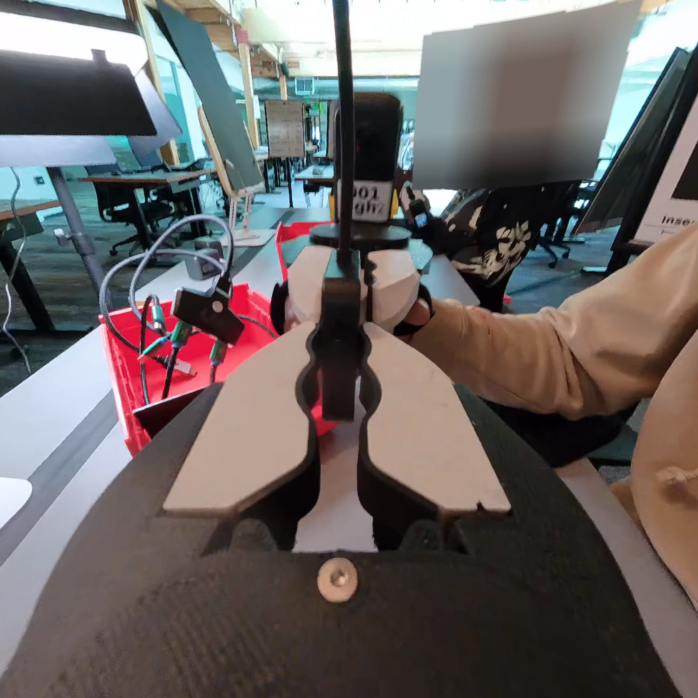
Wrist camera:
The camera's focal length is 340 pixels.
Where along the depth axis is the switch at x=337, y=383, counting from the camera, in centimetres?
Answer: 12.7
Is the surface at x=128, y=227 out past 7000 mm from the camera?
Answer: Nope
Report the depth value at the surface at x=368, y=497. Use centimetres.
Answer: 7.4
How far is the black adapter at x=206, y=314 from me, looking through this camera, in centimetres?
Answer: 41.7
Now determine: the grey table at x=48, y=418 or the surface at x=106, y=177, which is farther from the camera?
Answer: surface at x=106, y=177
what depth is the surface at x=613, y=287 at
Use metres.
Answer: 0.348
